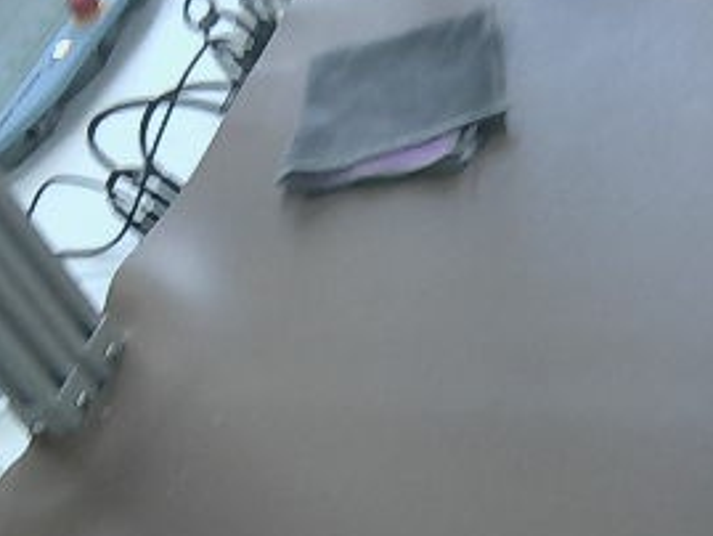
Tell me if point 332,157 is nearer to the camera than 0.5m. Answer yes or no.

no

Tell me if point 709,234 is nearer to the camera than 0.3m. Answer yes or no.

no

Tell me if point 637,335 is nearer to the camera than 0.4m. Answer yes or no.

no

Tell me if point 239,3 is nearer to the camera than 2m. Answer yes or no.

yes

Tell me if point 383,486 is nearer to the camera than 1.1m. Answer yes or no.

yes

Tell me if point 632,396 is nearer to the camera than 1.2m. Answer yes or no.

yes

